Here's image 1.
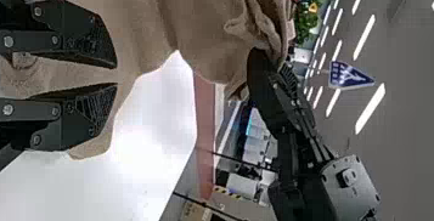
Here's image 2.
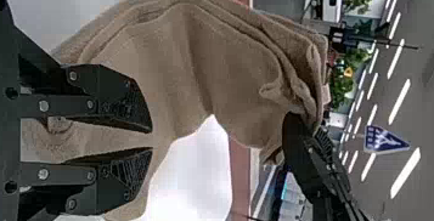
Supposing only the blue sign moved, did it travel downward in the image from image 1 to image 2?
Yes.

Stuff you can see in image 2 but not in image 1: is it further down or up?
Up.

